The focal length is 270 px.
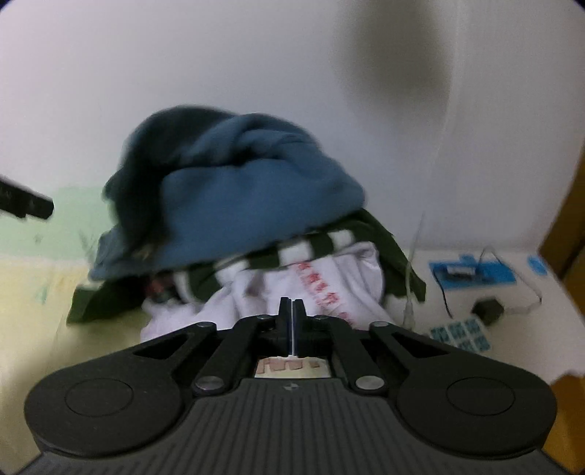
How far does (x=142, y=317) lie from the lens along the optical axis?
27.6 centimetres

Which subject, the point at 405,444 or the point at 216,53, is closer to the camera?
the point at 405,444

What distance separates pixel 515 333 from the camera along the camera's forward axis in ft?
1.344

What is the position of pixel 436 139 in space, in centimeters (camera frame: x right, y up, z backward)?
(28.8, 19.6, -47.0)

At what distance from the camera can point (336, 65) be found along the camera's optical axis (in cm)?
38.4

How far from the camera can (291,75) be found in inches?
15.40

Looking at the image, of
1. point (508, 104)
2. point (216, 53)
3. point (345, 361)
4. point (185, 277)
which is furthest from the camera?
point (508, 104)

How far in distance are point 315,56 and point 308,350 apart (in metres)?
0.439

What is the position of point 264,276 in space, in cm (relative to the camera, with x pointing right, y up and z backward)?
(-2.6, -3.6, -24.8)

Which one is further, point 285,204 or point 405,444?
point 285,204

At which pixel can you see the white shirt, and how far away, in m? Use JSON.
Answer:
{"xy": [293, 285], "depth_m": 0.253}

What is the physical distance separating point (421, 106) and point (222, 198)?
413 mm

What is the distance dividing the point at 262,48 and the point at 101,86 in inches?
11.97

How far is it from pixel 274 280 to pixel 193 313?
0.269ft

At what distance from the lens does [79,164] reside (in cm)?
43.1

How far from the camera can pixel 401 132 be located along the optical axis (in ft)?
1.510

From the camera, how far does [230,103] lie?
0.412 m

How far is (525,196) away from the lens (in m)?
0.567
